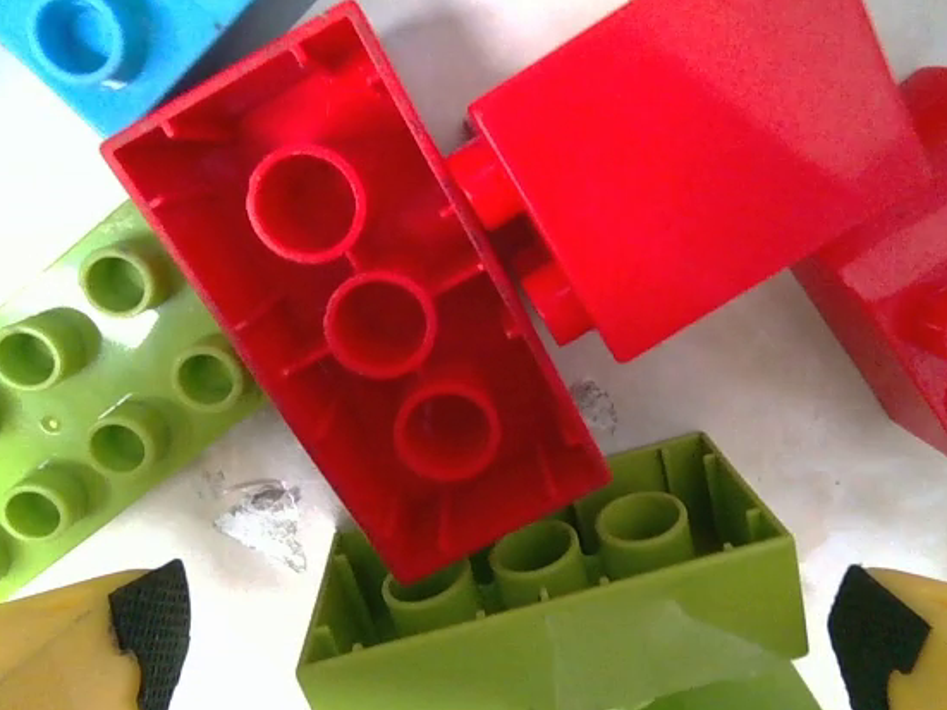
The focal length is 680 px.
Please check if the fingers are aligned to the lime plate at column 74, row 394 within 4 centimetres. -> no
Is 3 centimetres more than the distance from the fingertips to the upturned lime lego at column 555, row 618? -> yes
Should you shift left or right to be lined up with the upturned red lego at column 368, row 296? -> left
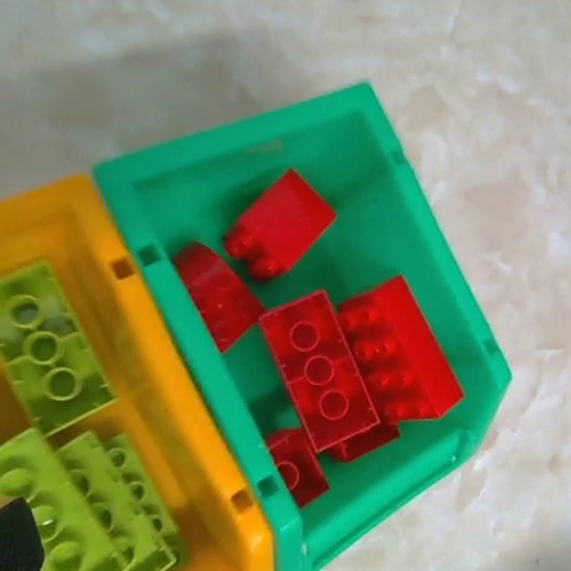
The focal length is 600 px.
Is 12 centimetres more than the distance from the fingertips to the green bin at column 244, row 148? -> no
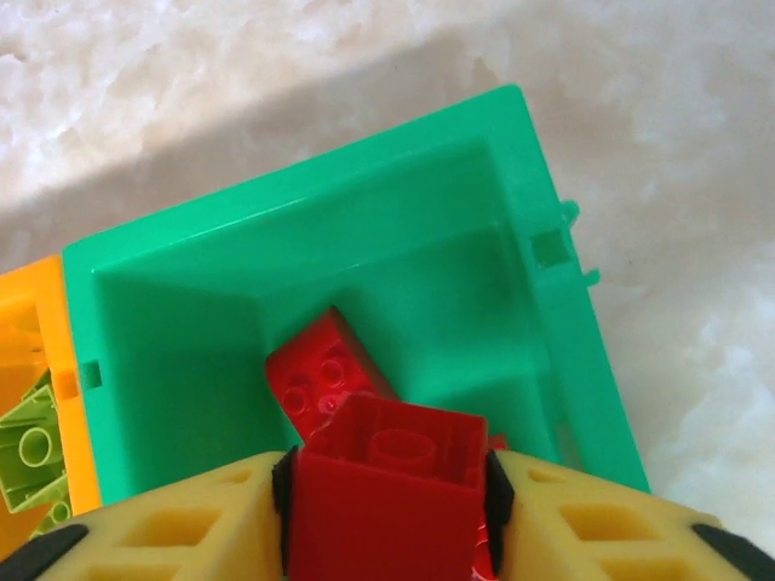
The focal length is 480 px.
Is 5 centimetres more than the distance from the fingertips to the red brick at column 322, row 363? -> no
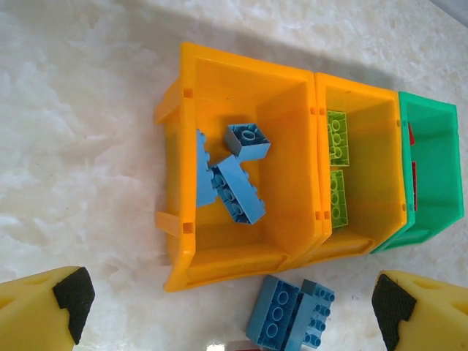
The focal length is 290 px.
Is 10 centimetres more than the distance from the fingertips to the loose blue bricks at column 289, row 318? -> no
